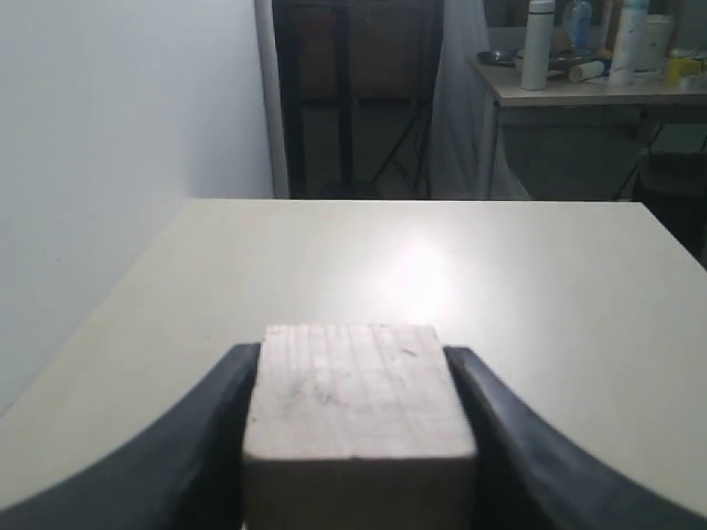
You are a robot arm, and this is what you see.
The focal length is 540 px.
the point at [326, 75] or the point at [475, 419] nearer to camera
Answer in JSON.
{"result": "point at [475, 419]"}
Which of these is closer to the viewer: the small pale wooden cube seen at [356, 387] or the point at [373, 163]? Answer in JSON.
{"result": "small pale wooden cube seen at [356, 387]"}
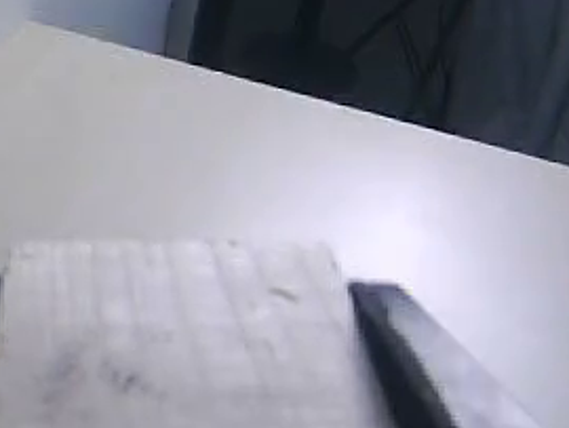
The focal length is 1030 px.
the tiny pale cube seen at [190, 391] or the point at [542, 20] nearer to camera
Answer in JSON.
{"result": "tiny pale cube seen at [190, 391]"}
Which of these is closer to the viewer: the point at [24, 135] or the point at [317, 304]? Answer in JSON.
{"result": "point at [317, 304]"}
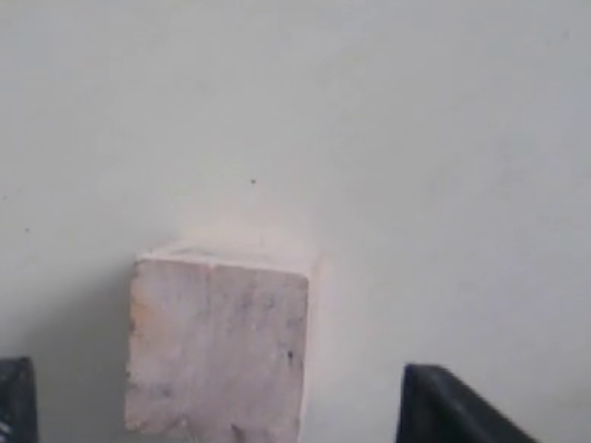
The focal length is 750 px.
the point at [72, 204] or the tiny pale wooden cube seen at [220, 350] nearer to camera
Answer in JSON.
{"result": "tiny pale wooden cube seen at [220, 350]"}
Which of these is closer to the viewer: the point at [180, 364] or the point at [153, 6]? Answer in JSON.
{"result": "point at [180, 364]"}
